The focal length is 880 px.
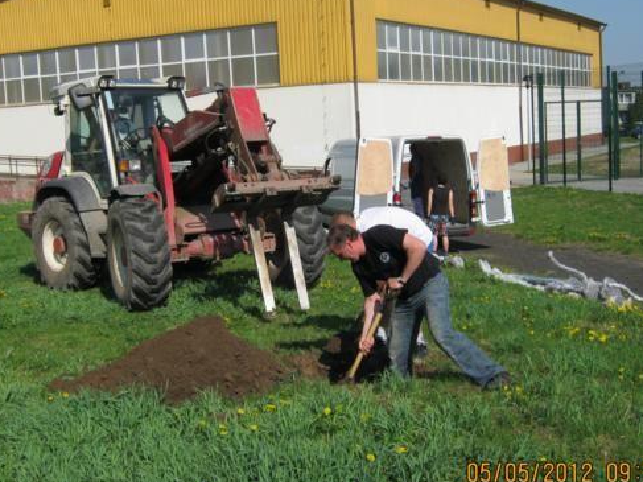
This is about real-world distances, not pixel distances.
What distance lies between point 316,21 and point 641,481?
2460 cm

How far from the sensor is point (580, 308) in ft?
29.3

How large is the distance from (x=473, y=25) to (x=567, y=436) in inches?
1303

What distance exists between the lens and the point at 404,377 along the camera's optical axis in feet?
21.1

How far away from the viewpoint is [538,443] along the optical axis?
515 centimetres

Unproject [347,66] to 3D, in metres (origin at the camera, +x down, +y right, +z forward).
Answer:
(-5.51, 0.83, 27.78)

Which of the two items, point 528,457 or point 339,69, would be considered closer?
point 528,457

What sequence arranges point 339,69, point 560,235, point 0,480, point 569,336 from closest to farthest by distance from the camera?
point 0,480 → point 569,336 → point 560,235 → point 339,69

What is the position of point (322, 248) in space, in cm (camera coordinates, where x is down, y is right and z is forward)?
(9, 1, 1041)

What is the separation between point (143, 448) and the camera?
5086 mm

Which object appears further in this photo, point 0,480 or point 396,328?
point 396,328

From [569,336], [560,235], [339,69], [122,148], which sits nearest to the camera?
[569,336]

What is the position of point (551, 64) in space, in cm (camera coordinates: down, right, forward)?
(-919, 1193, 4592)

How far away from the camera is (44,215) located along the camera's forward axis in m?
11.5

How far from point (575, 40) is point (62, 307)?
4438 cm

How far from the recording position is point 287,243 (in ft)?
31.7

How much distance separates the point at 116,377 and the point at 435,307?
243 centimetres

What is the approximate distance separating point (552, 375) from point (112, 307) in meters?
5.35

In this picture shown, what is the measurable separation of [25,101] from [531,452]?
33.9m

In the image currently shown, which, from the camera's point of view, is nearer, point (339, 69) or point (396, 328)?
point (396, 328)

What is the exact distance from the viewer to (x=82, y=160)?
439 inches

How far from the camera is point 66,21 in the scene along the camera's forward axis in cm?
3300

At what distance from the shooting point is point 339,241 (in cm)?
607
